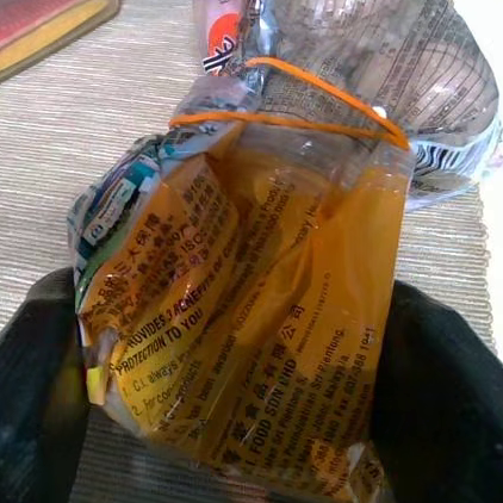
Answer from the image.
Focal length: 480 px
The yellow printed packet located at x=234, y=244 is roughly 5.1 cm across.
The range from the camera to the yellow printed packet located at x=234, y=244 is 8.7 cm.
